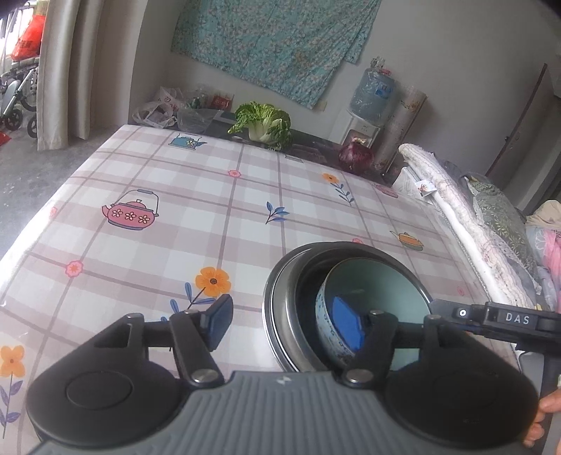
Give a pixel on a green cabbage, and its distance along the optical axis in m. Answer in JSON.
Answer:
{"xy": [263, 120], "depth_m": 0.596}

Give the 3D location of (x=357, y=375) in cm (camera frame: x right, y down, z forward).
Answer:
(1.9, 3.5, 5.8)

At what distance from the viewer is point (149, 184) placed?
0.319 m

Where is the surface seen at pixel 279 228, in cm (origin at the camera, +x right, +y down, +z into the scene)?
(-0.5, -1.3, 34.1)

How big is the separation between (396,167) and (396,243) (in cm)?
190.4

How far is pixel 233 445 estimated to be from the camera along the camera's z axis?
37 mm

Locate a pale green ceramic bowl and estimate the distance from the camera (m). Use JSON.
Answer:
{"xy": [379, 291], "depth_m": 0.237}

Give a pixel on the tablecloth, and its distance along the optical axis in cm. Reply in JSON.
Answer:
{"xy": [210, 216], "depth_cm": 31.5}

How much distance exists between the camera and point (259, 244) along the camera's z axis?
309 mm

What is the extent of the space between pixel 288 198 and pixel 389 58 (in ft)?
6.241

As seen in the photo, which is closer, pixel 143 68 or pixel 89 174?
pixel 89 174

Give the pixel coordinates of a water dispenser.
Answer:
[372,97]

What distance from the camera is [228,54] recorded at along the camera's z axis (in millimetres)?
1524

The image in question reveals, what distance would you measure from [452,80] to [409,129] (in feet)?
2.145

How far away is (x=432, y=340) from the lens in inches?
2.82

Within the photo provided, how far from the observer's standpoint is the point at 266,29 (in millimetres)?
1423

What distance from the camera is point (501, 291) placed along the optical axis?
15.87 inches

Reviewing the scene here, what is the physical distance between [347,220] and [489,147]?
8.471 feet

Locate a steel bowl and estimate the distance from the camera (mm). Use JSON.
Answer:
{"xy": [281, 308], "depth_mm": 196}

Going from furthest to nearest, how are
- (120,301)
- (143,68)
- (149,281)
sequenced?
(143,68) > (149,281) > (120,301)

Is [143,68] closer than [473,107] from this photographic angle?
Yes

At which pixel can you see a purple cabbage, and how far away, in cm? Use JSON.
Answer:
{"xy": [356, 155], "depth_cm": 65.1}

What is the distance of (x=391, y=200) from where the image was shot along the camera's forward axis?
1.765 ft
